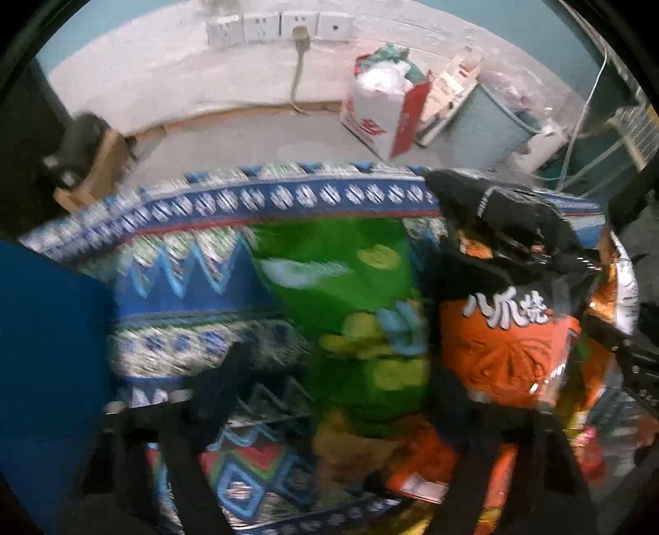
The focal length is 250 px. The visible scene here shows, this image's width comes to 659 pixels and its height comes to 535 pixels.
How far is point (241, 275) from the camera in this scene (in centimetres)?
12.7

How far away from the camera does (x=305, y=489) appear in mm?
108

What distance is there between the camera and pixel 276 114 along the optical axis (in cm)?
61.5

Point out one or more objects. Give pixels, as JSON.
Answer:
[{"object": "green snack bag", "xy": [350, 312]}]

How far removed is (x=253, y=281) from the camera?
12.9 cm

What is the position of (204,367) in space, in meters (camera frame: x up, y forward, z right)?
(-0.045, 0.111, -0.062)

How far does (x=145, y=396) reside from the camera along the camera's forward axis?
97mm

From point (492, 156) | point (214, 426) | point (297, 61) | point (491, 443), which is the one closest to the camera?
point (491, 443)

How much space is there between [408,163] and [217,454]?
2.409ft

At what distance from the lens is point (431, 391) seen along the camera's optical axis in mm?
80

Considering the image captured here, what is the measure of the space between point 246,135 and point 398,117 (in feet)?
1.318

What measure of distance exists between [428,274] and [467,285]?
0.051 m

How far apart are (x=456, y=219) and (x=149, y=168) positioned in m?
0.756

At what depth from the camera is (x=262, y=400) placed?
0.117 m

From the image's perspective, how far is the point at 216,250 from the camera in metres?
0.125

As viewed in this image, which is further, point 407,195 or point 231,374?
point 407,195

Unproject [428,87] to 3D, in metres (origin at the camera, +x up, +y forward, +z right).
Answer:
(0.418, 0.405, 0.220)

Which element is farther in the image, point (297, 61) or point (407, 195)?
point (297, 61)
